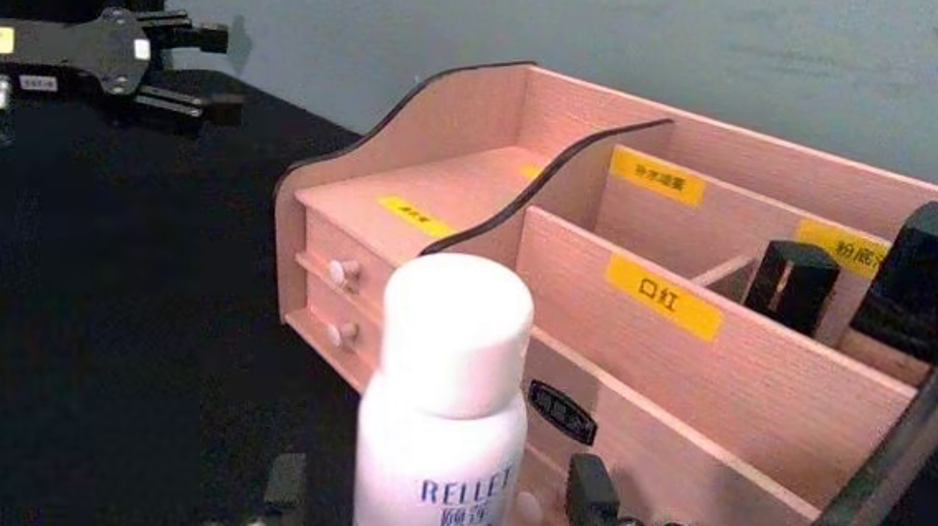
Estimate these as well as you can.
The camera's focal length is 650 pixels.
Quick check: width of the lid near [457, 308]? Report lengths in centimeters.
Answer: 3.3
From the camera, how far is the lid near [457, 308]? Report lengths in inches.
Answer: 5.8
